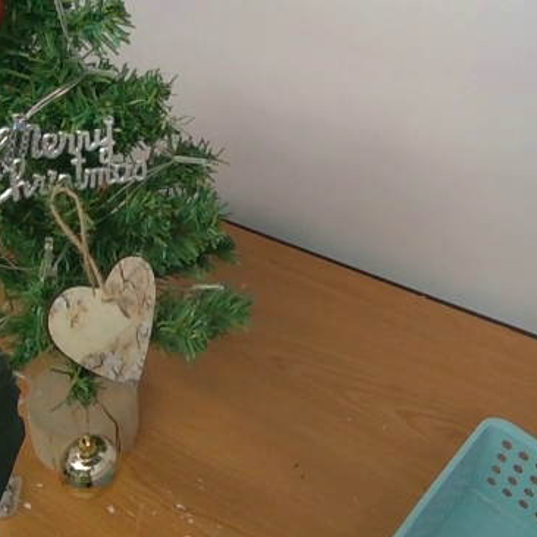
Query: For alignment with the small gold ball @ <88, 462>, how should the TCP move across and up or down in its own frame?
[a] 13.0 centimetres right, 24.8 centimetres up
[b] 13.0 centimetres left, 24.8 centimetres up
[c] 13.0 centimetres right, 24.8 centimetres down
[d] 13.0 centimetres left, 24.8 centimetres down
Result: [d] 13.0 centimetres left, 24.8 centimetres down
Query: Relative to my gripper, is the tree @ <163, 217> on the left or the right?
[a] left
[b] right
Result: [a] left
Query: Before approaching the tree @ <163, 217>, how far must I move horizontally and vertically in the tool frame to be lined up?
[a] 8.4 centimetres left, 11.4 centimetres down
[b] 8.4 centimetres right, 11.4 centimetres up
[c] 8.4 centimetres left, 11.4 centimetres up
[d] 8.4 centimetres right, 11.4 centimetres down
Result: [a] 8.4 centimetres left, 11.4 centimetres down
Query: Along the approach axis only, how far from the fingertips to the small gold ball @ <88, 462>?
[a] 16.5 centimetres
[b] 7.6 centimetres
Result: [a] 16.5 centimetres
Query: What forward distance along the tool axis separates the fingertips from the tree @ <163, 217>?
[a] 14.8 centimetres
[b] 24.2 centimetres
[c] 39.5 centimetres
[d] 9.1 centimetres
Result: [b] 24.2 centimetres
